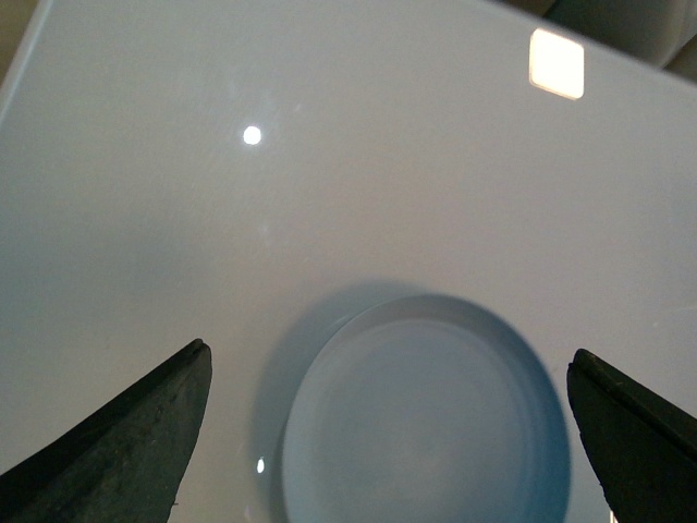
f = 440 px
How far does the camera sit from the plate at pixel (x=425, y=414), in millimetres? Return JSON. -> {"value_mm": 297}
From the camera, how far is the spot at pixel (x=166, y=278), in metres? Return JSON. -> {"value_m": 0.275}
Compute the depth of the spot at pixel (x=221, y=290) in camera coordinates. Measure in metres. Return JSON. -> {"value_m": 0.283}
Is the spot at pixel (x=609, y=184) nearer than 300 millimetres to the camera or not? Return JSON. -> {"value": false}
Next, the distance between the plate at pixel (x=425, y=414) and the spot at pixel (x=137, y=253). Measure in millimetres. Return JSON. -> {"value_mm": 217}
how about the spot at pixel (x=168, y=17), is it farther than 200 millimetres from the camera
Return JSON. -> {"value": true}
